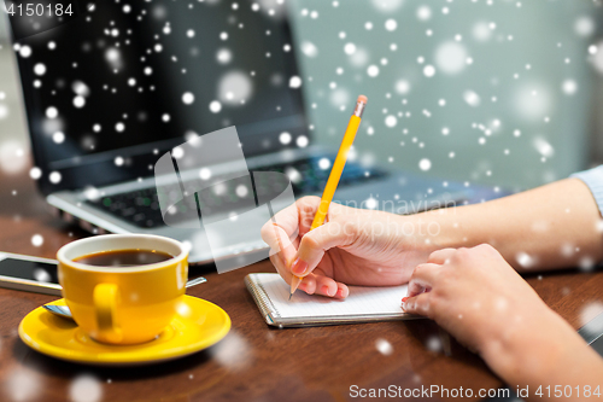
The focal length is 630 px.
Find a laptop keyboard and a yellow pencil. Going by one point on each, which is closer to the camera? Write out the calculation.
Laptop keyboard: at (228, 198), depth ≈ 67.7 cm
Yellow pencil: at (335, 173), depth ≈ 49.5 cm
Compare the depths: 49.5 < 67.7
Answer: yellow pencil
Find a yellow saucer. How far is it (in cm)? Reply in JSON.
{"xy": [152, 351], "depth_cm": 38.1}
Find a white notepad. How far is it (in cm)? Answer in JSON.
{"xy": [323, 306], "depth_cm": 47.3}
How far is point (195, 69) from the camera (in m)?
0.843
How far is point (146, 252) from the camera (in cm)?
42.5
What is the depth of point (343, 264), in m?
0.536
